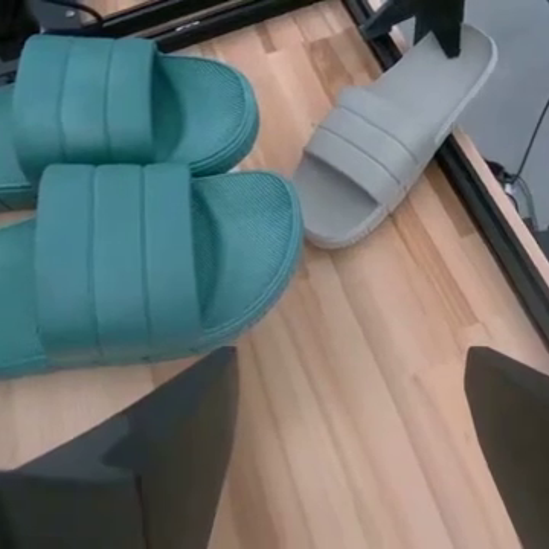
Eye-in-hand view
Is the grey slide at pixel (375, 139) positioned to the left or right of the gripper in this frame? From what I can see, right.
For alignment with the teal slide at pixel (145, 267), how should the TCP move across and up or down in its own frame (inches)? Go 3.5 inches to the left and 0.8 inches down.
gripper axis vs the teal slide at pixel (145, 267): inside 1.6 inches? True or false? false
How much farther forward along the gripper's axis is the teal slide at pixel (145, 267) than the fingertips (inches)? 4.9 inches or so.
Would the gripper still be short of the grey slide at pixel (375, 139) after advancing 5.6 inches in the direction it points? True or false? true
